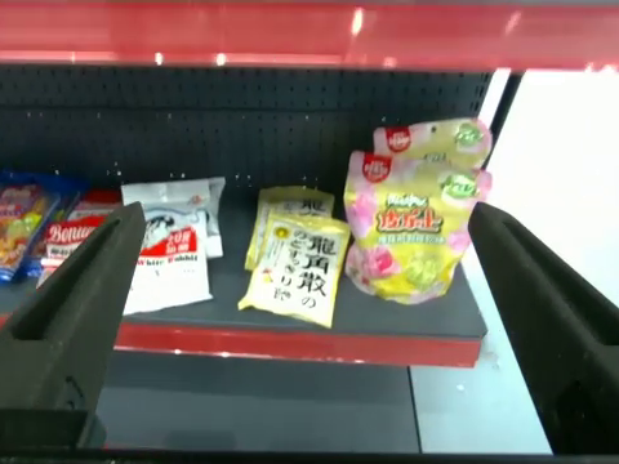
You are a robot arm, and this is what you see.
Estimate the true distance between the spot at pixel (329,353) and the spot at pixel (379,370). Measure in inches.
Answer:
17.4 in.
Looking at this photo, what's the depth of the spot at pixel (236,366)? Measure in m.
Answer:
0.964 m.
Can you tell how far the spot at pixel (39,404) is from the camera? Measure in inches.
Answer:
2.5 in.
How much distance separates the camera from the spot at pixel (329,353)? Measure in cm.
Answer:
59.7 cm.
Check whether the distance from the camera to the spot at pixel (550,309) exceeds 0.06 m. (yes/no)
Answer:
Yes.
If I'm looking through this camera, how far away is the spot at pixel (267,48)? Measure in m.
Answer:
0.291 m.
